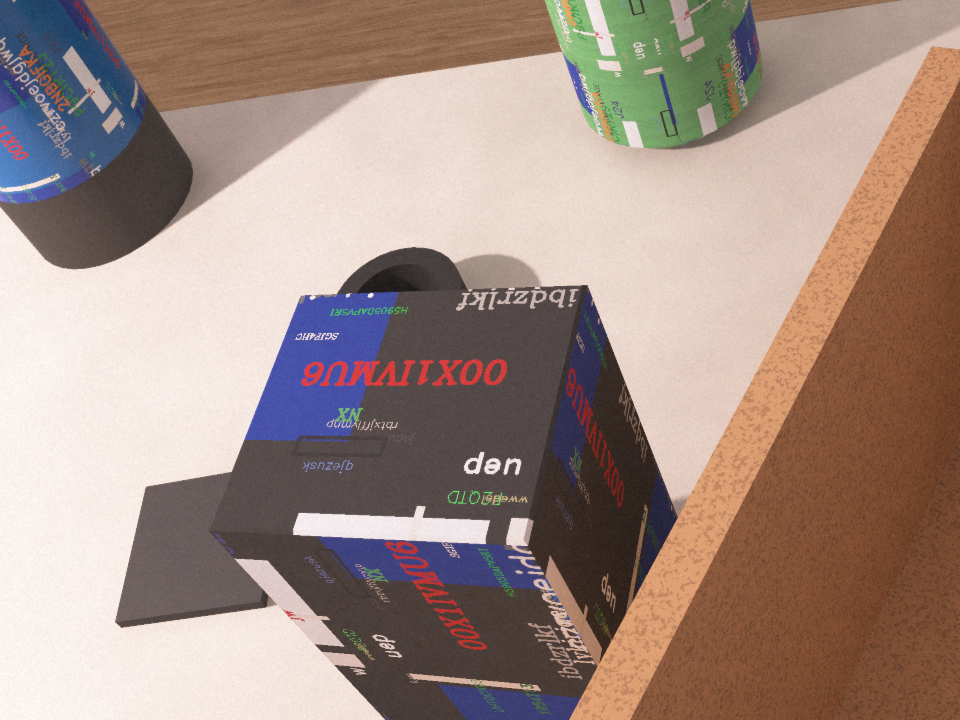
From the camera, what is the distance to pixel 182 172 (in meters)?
0.535

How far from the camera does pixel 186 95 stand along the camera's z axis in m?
2.044

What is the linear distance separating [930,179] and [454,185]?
0.798 ft

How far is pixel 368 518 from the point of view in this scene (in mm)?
247

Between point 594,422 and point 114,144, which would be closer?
point 594,422

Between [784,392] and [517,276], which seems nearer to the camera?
[784,392]

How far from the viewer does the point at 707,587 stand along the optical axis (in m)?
0.219

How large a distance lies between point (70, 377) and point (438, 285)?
6.12 inches

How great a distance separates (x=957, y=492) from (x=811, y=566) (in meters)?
0.094

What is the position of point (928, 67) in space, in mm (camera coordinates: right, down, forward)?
(97, -63, 274)

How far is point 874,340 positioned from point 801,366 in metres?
0.035

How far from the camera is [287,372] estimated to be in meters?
0.279

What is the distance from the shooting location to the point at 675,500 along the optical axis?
1.211 feet

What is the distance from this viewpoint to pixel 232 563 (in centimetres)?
40.2

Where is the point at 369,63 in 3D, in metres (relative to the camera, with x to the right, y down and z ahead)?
(-0.169, -0.453, 1.936)

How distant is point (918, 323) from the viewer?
288mm

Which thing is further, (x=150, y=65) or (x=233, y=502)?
(x=150, y=65)
